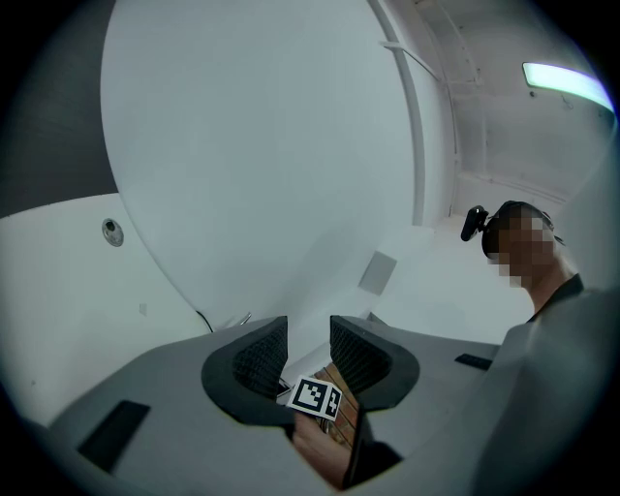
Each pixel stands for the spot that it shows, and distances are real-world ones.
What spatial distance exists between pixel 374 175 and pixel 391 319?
707 millimetres

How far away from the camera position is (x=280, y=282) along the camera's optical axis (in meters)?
0.541

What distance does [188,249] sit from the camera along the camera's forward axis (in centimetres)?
34.7

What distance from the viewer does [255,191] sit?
0.399 metres

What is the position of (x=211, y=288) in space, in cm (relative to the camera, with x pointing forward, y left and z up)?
(41.2, 31.8, -14.1)

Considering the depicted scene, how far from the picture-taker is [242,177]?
368mm

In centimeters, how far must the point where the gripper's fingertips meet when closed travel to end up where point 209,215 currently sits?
39.9

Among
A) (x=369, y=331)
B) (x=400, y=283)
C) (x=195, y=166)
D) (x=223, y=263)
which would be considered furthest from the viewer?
(x=400, y=283)

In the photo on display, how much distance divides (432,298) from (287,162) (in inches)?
37.73

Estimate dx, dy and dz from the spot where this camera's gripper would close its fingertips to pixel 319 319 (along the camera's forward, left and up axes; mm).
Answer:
(572, -39, -319)

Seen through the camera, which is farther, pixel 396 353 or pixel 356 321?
pixel 356 321

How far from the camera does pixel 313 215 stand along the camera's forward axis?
0.524 metres

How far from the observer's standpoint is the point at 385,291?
0.706m

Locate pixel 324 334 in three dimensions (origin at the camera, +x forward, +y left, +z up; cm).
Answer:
(60.6, -6.5, -41.3)

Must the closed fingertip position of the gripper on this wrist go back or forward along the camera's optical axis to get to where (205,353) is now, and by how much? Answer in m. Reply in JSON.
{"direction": "back", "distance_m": 0.057}

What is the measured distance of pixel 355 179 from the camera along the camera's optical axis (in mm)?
569

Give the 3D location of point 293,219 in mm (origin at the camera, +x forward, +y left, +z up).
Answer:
(488, 57, 86)

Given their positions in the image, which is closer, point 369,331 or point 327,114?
point 369,331

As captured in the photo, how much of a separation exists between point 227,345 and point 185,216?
16.15 inches

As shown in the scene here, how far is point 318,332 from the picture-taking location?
621 mm

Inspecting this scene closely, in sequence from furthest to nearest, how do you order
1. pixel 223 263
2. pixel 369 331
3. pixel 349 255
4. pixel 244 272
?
1. pixel 349 255
2. pixel 244 272
3. pixel 223 263
4. pixel 369 331

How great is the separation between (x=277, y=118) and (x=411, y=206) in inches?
38.56

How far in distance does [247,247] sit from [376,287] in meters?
0.666

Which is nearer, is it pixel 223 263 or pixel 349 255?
pixel 223 263

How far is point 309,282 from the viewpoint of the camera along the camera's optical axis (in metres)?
0.616

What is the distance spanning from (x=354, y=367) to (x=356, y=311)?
67.9cm

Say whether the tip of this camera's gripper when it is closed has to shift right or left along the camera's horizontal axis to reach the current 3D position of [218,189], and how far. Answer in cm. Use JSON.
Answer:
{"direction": "left", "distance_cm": 25.6}
